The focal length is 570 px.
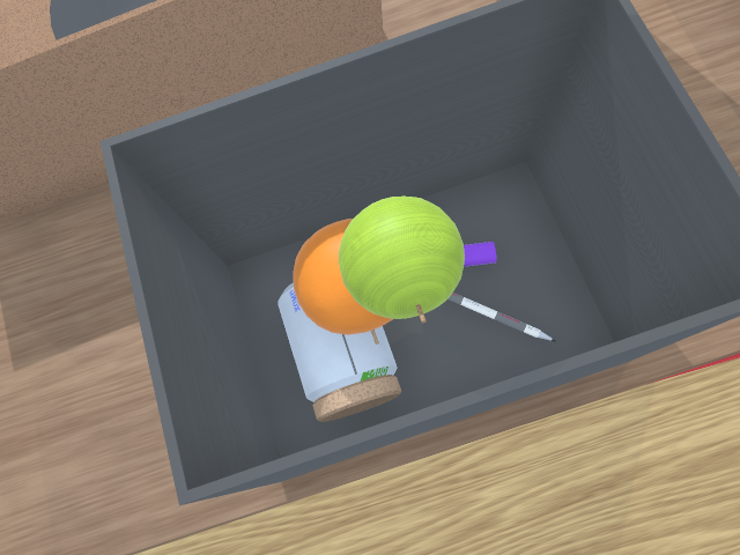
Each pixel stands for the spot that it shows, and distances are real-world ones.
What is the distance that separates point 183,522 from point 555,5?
45.8 cm

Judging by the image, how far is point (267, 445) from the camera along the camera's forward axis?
1.440ft

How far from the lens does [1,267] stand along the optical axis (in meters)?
0.539

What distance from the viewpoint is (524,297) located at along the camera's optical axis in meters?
0.495

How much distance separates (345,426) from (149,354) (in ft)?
0.756

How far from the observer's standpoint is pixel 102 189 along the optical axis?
1.826 feet

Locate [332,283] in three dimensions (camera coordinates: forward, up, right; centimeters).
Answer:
(35.3, -0.4, -2.3)

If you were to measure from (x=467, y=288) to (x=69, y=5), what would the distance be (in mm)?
517

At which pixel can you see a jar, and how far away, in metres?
[338, 364], 0.412 metres

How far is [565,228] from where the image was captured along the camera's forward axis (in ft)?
1.627

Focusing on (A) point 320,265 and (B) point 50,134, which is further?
(B) point 50,134

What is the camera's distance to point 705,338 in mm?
479

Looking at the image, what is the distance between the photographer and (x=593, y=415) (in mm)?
1048

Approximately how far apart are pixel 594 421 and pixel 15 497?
35.72 inches

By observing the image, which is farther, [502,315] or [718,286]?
[502,315]

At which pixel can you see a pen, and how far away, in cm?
(498, 317), 48.5 cm

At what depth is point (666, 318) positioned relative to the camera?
38.6 cm

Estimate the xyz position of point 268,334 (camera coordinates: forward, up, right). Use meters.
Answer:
(0.500, -0.050, -0.089)
